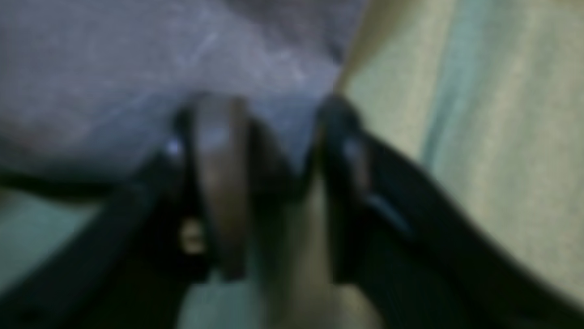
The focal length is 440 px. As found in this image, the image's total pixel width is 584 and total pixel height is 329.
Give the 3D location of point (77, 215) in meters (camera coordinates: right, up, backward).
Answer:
(-0.071, -0.017, -0.145)

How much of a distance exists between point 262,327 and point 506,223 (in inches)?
3.05

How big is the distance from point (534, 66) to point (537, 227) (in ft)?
0.152

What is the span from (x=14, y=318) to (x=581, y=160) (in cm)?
14.0

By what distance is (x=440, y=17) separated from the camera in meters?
0.136

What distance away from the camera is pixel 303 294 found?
0.432ft

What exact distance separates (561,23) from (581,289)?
7.6 centimetres

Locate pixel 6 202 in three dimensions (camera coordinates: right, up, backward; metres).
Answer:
(-0.096, -0.013, -0.146)

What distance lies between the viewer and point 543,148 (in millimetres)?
129

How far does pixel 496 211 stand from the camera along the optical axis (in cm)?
12.9

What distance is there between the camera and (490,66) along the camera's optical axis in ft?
0.430

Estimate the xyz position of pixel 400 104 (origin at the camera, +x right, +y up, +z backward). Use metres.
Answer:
(0.033, 0.018, -0.136)

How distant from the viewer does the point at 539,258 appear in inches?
5.01

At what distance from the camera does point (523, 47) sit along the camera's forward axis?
0.427 feet

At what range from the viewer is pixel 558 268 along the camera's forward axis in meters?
0.127

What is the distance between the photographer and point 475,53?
0.436 ft
